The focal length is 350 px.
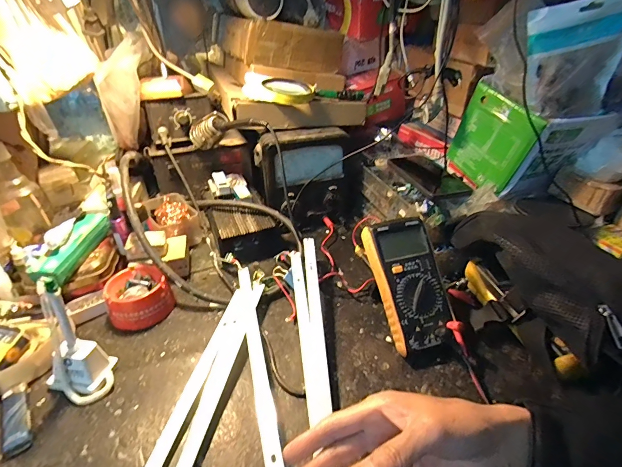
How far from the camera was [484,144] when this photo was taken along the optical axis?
0.54 meters

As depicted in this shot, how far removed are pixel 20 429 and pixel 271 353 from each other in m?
0.26

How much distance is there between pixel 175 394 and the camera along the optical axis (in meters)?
0.40

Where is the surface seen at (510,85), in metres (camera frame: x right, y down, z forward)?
(0.272, -0.201, 0.479)

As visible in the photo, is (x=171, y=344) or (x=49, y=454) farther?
(x=171, y=344)

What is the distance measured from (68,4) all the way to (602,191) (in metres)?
0.77

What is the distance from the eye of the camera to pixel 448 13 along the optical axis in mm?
493

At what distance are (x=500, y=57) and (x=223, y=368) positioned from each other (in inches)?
20.91

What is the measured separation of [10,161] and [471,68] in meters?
0.75

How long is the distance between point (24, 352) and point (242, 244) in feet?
1.06

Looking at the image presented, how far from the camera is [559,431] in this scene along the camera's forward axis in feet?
0.95

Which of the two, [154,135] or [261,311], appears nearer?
[261,311]

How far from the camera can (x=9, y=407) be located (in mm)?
373

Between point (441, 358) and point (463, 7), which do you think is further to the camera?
point (463, 7)

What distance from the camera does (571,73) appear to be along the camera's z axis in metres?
0.42

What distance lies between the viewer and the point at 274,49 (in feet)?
2.17

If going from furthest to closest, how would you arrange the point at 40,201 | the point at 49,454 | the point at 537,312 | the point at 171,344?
the point at 40,201 → the point at 171,344 → the point at 537,312 → the point at 49,454

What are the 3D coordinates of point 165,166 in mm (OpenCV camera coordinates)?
(-280, -130, 678)

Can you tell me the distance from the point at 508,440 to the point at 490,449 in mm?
19

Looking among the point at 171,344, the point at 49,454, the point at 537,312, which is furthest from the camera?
the point at 171,344

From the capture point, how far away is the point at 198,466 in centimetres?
33.0

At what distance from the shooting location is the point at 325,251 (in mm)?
582

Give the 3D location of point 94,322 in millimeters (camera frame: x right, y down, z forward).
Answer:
(-303, 124, 491)
